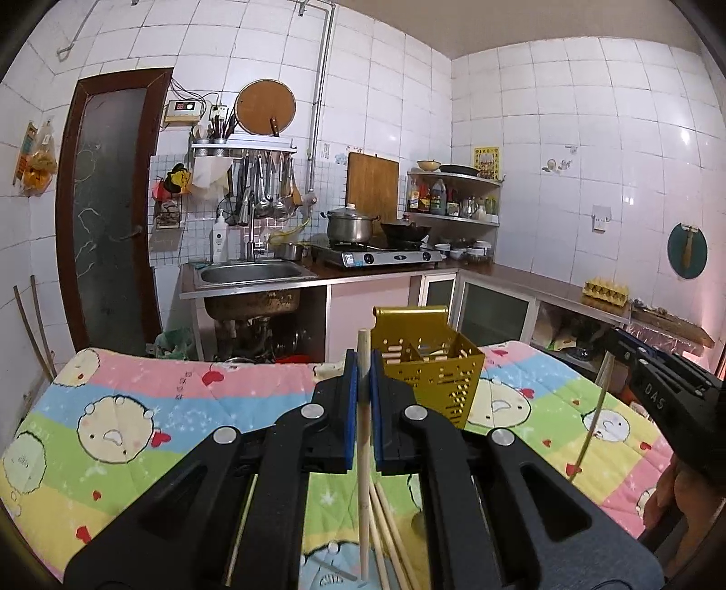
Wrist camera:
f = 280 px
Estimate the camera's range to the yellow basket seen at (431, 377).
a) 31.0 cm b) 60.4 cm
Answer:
a
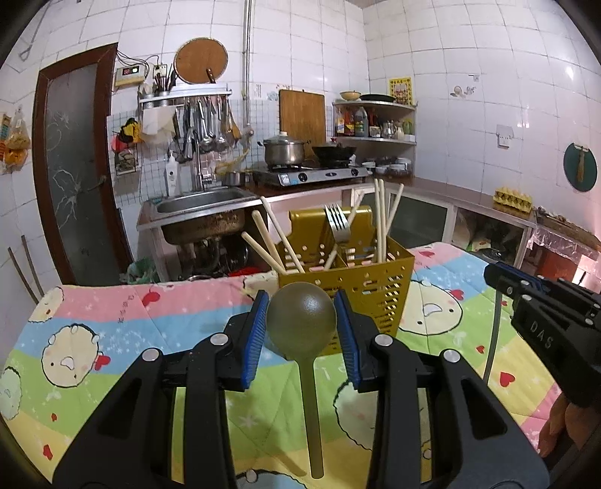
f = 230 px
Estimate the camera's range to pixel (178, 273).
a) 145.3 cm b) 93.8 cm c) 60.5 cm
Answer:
a
